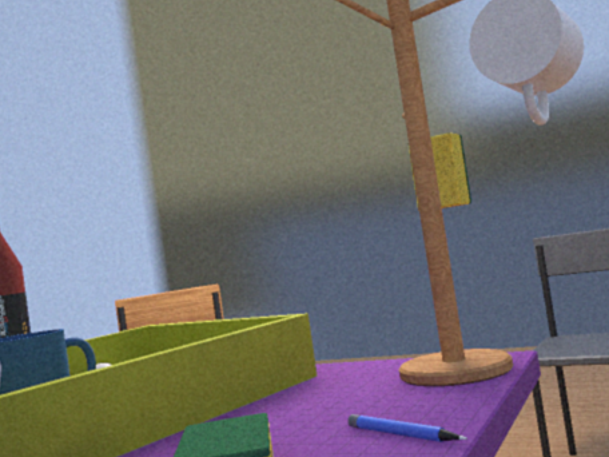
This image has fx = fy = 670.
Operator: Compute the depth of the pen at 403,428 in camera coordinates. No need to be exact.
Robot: 0.50 metres from the camera.
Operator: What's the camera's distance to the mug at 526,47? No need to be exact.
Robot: 0.64 metres from the camera.
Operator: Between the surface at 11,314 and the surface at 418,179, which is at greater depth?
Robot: I think the surface at 11,314.
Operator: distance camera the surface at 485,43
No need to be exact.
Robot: Approximately 0.66 metres.
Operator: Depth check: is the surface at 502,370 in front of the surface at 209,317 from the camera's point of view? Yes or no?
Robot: yes
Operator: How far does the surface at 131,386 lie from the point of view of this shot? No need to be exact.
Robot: Somewhere near 0.59 metres.
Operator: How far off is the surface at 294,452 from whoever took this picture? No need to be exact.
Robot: Close to 0.51 metres.
